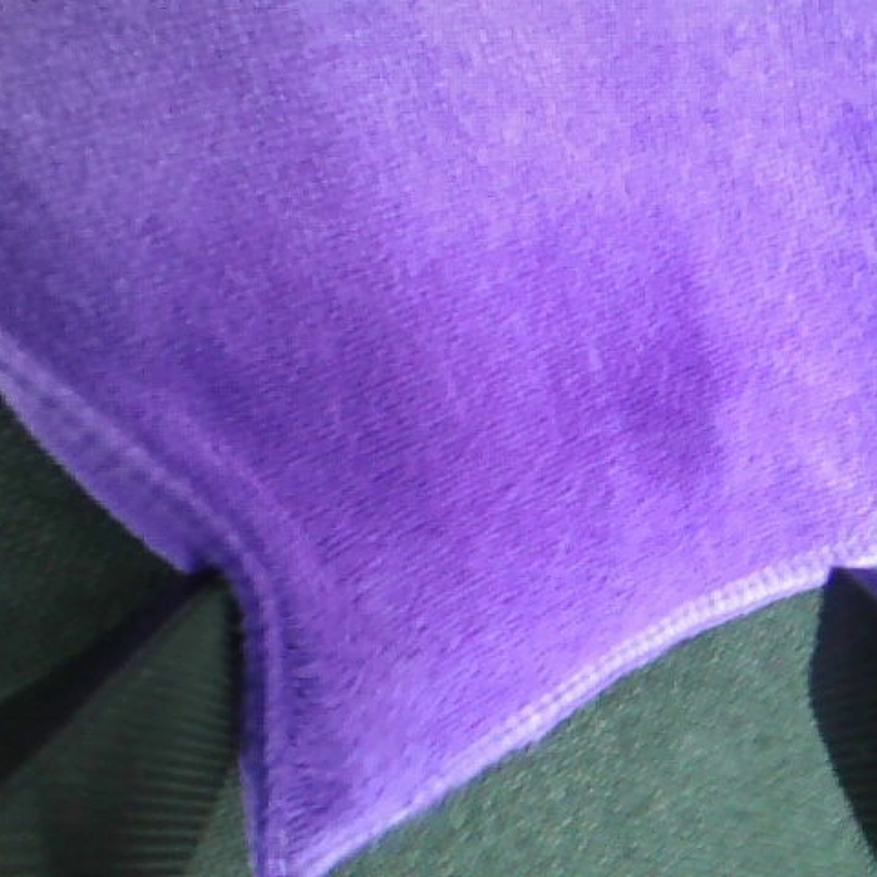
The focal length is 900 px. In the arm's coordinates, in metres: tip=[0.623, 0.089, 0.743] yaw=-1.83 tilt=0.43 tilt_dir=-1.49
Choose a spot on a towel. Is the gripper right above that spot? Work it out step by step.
Towel: at (517, 333)
Going straight down, the gripper lands at: (493, 598)
Error right in the image ≈ 0.003 m
Error up in the image ≈ 0.038 m
Image right, in the arm's axes = (cos(yaw), sin(yaw)) = (cos(-1.83), sin(-1.83)) = (-0.256, -0.967)
Image up, in the arm's axes = (-sin(yaw), cos(yaw)) = (0.967, -0.256)
Move = error right × image right + error up × image up = 0.003 × (-0.256, -0.967) + 0.038 × (0.967, -0.256) = (0.036, -0.013) m
Target = tip + move = (0.623, 0.089) + (0.036, -0.013) = (0.659, 0.076) m
Distance to move = √(0.036² + (-0.013)²) = 0.038 m
Lined up (within 0.02 m)? 0.038 ≥ 0.02, so no
